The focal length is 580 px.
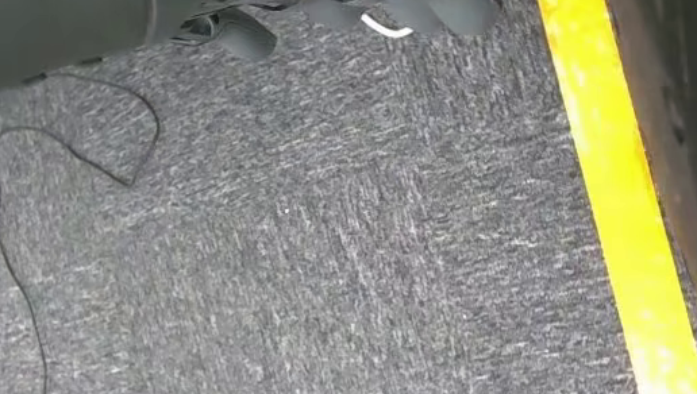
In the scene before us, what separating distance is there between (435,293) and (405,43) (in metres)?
0.279

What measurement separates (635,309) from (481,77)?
0.281m

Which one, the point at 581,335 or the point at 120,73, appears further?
the point at 120,73

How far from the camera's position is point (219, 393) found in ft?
2.543

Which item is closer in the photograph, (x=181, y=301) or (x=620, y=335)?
(x=620, y=335)

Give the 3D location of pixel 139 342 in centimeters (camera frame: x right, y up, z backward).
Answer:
(-30.2, -21.0, -83.2)

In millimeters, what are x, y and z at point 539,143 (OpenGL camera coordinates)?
(195, 54, -596)

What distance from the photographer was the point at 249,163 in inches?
29.29

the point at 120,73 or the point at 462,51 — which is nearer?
the point at 462,51

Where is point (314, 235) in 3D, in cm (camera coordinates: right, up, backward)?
(-4.2, -4.7, -70.7)

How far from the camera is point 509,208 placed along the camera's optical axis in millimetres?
611

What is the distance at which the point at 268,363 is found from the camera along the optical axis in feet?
2.434

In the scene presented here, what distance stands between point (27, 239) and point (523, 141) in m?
0.773

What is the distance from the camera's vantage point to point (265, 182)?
28.92 inches

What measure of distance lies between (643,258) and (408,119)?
28.0 cm

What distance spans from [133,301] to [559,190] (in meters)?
0.600

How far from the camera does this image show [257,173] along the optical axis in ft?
2.425

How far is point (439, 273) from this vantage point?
2.113ft

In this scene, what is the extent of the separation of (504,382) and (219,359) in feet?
1.235

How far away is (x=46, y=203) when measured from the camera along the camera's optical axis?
0.904 m

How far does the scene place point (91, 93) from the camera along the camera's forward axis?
856mm
